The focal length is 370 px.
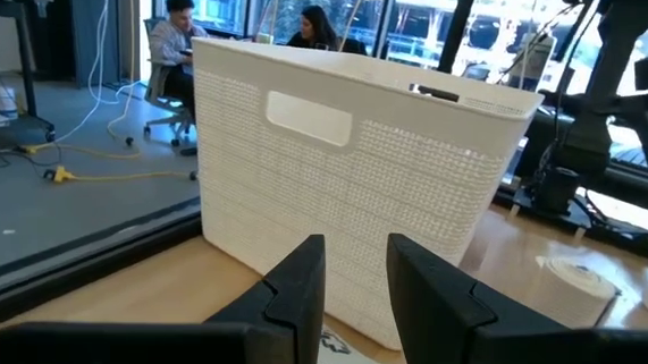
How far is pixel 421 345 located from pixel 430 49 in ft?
11.886

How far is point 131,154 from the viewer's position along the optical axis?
275.2cm

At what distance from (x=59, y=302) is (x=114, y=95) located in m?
4.306

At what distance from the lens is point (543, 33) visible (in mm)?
1139

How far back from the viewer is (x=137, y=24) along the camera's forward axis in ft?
12.696

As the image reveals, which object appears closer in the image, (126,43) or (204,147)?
(204,147)

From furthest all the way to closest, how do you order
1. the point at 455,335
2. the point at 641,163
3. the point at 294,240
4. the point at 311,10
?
1. the point at 311,10
2. the point at 641,163
3. the point at 294,240
4. the point at 455,335

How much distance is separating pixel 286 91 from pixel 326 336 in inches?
6.97

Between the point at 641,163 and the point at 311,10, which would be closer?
the point at 641,163

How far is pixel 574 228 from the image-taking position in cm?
64.9

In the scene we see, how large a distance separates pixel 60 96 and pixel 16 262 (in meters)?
2.690

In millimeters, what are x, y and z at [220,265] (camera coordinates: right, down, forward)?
(-107, 86, 373)

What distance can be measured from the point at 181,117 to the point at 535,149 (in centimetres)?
278.3

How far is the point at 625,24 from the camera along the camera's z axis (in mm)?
596

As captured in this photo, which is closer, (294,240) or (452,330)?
(452,330)

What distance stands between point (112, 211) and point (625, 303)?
2.249 metres

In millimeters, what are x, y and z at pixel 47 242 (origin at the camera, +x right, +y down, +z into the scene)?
(-1335, 290, 1708)

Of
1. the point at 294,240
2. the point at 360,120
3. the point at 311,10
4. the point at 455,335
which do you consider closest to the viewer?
the point at 455,335

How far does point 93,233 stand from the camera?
1.840 meters

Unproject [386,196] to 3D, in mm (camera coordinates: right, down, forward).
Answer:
(41, 10, 247)

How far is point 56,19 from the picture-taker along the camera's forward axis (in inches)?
142.11

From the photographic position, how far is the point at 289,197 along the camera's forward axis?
0.299 meters

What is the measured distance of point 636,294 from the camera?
19.66 inches
